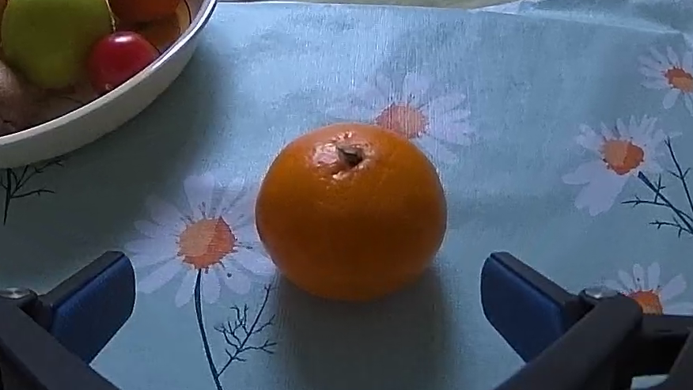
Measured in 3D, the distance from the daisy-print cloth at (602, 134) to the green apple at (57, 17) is 251 millimeters.
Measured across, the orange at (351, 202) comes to 59 millimeters.
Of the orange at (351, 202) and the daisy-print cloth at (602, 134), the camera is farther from the daisy-print cloth.
